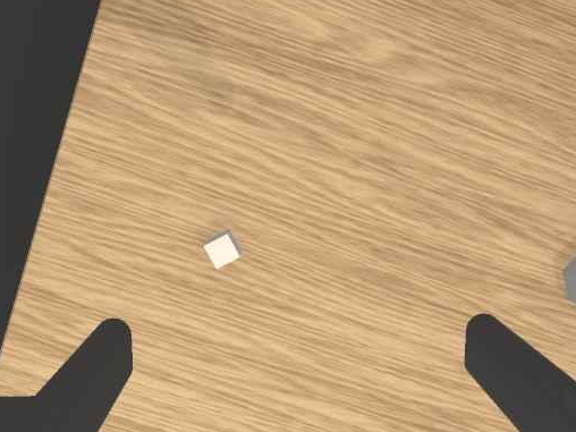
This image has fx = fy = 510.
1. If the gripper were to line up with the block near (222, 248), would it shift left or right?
left
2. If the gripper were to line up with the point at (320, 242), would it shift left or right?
right
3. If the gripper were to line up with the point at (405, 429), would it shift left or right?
right
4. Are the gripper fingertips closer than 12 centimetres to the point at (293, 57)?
no
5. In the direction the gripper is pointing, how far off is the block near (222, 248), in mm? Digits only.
174
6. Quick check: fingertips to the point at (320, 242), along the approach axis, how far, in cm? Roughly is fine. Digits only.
19
